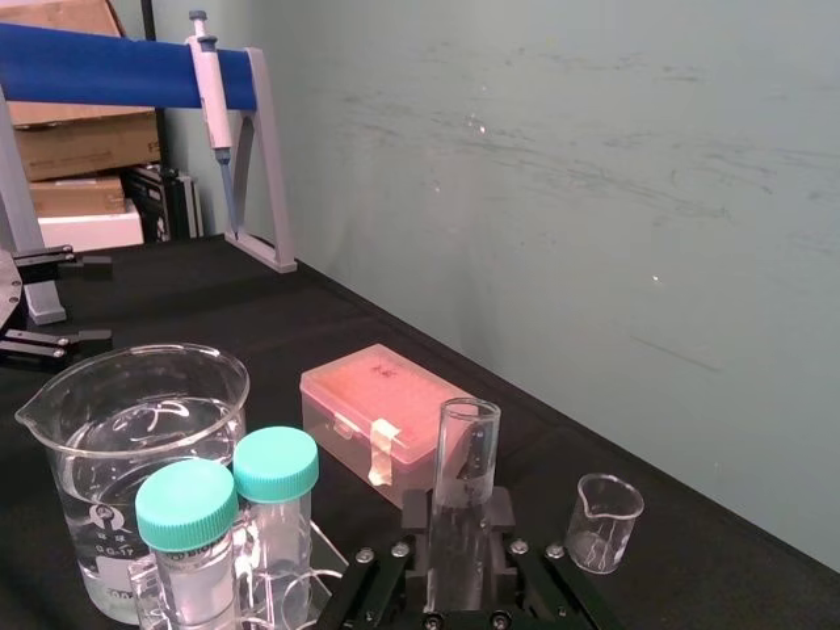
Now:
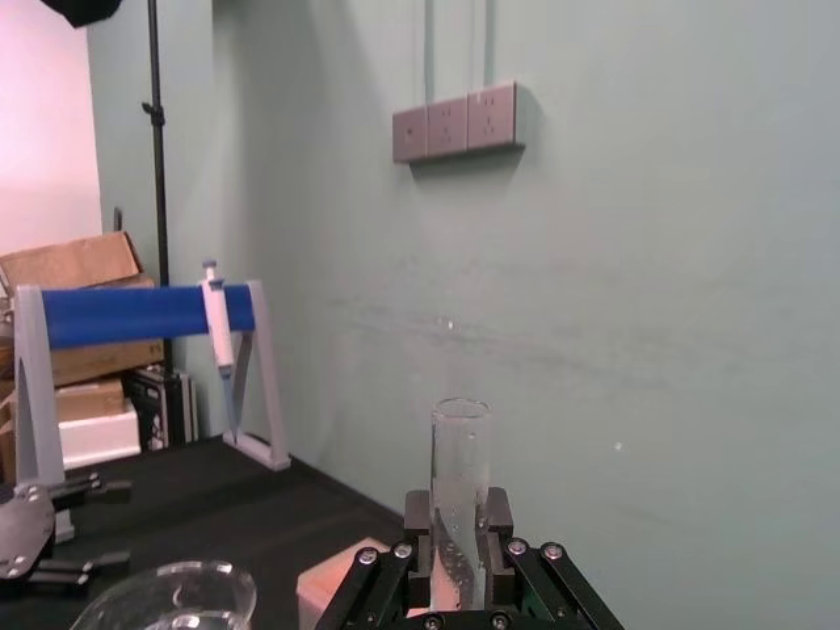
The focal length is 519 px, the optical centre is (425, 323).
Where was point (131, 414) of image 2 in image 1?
[133, 214]
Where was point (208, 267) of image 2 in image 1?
[196, 19]
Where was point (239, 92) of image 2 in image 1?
out of view
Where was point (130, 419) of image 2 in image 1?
[132, 219]
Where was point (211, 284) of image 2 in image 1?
[202, 42]
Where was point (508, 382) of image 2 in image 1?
[541, 200]
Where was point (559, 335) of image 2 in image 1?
[611, 146]
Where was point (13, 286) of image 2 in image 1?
out of view
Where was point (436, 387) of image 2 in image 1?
[458, 202]
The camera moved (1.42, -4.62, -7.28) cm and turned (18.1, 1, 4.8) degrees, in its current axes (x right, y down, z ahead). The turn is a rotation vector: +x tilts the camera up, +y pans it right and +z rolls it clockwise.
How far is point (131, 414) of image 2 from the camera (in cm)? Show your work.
Match in image 1: (133, 214)
Lens distortion: small
Without the rotation = (133, 214) rotated by (-18.1, -1, -4.8) degrees = (122, 405)
Shift in x = 122 − 131 = -9 px, too small to triangulate
Depth ≈ 167.7 cm
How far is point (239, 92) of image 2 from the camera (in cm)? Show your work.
Match in image 1: out of view, so can't triangulate
Depth ≈ 140.0 cm
